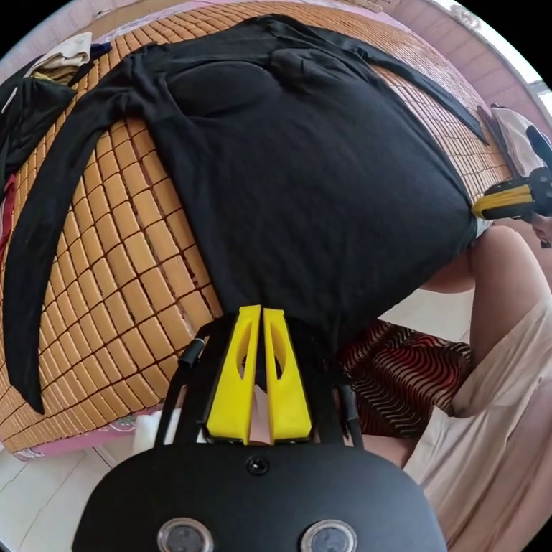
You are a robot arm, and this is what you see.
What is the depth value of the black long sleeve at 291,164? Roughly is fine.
Approx. 190 mm.
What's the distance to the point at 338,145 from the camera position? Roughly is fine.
Approx. 200 mm.
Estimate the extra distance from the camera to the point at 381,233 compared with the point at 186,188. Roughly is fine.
Approx. 31 mm.
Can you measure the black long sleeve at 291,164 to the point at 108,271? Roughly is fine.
Approx. 210 mm.
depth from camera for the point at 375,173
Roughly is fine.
Approx. 206 mm.
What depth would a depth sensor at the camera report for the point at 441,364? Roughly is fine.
Approx. 254 mm.
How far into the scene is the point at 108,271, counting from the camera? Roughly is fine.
Approx. 159 mm.
